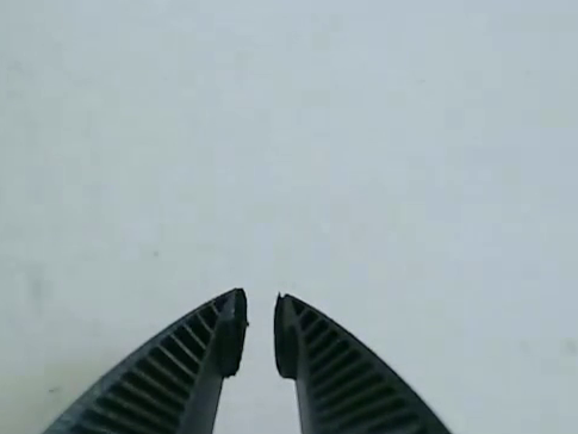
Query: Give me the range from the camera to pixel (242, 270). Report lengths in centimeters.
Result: Roughly 20.7 cm.
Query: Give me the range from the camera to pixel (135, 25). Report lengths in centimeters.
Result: Roughly 25.9 cm.
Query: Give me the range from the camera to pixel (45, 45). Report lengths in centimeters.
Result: Roughly 24.4 cm.
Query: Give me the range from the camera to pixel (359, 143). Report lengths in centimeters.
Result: Roughly 24.5 cm.
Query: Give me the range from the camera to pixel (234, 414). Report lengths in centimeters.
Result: Roughly 18.1 cm.
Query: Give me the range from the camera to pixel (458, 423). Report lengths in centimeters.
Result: Roughly 19.2 cm.
